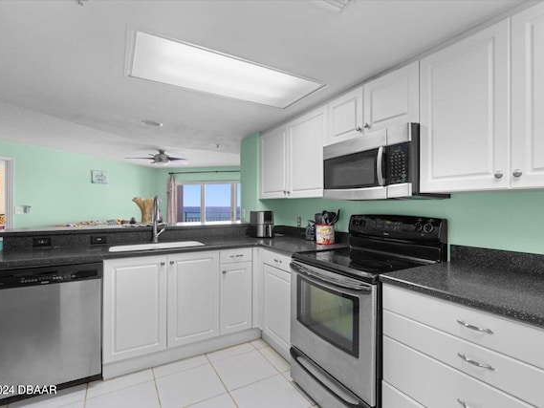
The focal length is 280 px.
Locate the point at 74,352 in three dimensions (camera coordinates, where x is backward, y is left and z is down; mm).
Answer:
(-2004, 1341, 1008)

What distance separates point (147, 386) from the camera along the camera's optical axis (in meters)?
2.06

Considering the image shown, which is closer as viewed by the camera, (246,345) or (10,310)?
(10,310)

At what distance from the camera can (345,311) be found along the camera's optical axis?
1.59 m

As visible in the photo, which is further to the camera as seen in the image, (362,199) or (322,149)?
(322,149)

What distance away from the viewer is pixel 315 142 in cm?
243

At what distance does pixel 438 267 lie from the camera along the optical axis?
62.1 inches

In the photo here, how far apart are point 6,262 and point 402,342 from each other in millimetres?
2310

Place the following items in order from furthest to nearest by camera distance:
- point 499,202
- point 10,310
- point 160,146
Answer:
point 160,146, point 10,310, point 499,202

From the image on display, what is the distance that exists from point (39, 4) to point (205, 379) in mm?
2383

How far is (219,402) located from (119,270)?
1.14 metres

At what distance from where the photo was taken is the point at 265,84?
7.27 feet

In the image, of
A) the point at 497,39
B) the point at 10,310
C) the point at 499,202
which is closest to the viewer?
the point at 497,39

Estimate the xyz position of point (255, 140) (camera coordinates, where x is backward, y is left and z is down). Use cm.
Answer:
(-345, 19, -76)

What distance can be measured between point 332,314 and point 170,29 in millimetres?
1806

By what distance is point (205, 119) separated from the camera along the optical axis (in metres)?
2.98

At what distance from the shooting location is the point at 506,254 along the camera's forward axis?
146 cm

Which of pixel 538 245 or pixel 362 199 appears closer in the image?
pixel 538 245

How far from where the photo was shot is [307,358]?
1.88 m

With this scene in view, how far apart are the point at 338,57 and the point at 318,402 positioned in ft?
6.95

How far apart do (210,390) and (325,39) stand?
2.33m

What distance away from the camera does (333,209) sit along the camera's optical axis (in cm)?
269

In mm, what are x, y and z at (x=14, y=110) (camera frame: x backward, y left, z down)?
(-3263, 2813, -1028)
